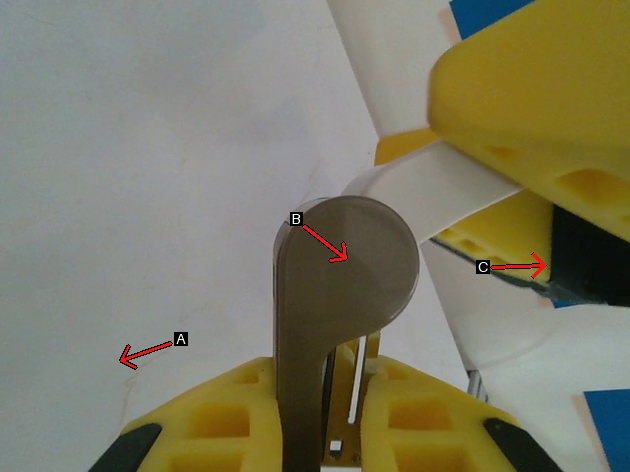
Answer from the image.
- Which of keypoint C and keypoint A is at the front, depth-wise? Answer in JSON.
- {"answer": "keypoint C"}
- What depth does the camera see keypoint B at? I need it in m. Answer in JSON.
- {"answer_m": 0.068}
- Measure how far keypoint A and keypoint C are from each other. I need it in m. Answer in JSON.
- {"answer_m": 0.160}
